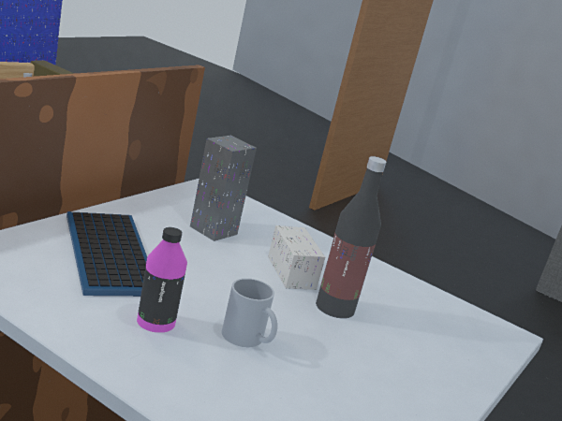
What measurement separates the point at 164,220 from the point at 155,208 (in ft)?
0.196

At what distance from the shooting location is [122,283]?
129.1cm

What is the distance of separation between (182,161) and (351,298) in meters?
0.718

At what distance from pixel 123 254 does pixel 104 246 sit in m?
0.040

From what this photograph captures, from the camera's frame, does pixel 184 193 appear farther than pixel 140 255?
Yes

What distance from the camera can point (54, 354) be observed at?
1101 mm

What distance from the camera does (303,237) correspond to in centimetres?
149.1

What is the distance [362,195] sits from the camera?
4.291 feet

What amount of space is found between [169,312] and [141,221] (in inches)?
16.21

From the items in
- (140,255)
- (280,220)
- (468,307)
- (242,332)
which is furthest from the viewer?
(280,220)

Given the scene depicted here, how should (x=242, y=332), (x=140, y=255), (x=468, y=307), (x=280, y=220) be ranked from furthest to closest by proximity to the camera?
1. (x=280, y=220)
2. (x=468, y=307)
3. (x=140, y=255)
4. (x=242, y=332)

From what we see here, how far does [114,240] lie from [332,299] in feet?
1.396

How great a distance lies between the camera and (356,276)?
1344 millimetres

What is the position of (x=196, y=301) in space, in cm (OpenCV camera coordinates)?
(-14.9, 16.1, 131.8)

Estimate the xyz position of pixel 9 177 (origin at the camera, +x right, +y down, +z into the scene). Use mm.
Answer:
(-528, -65, 1465)

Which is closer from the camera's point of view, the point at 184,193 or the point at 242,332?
the point at 242,332

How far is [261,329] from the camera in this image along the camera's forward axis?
1222mm

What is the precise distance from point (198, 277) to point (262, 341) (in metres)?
0.246

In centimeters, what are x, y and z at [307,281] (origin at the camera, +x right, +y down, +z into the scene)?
(5.1, 13.6, 144.1)

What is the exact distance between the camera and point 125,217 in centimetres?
152.6

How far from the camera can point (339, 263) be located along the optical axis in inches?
52.69

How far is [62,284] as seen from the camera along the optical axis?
127.3cm
